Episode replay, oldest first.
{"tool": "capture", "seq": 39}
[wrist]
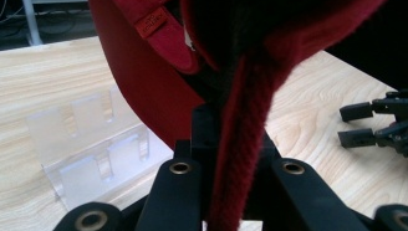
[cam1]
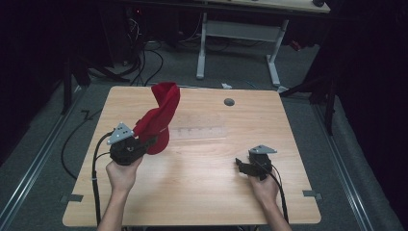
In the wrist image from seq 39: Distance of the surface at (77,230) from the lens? 2.1 inches
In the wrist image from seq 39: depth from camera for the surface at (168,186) 2.7 inches
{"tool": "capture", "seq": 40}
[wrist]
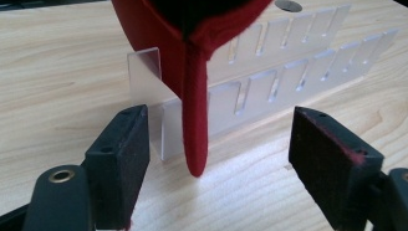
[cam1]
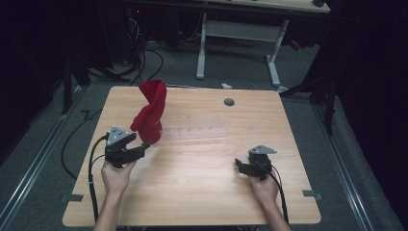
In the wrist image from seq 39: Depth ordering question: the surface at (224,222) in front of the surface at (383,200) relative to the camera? yes
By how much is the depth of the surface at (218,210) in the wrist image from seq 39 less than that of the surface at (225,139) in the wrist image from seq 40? 8.3 inches
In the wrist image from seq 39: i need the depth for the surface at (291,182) 2.8 inches
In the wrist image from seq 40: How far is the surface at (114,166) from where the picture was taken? 2.8 inches
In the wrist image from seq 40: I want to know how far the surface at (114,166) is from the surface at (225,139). 8.6 inches
